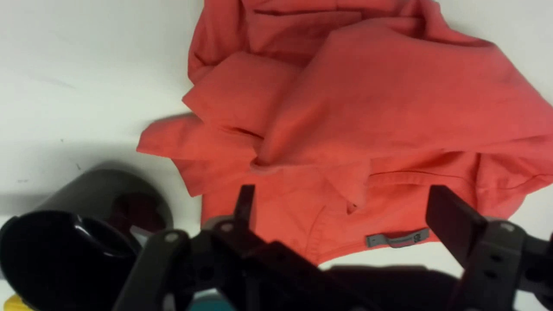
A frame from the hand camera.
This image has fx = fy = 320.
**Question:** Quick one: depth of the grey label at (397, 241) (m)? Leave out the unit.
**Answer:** 0.336

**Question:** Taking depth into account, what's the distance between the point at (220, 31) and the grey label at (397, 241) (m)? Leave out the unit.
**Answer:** 0.270

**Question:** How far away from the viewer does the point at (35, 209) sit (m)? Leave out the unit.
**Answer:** 0.233

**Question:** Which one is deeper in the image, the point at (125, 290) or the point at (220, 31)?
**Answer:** point at (220, 31)

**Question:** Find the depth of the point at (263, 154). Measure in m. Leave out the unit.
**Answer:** 0.236

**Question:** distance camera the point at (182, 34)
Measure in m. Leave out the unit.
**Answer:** 0.262

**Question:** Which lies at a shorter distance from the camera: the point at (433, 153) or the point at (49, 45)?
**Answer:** point at (49, 45)

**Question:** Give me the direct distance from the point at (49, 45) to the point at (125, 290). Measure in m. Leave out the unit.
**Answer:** 0.262

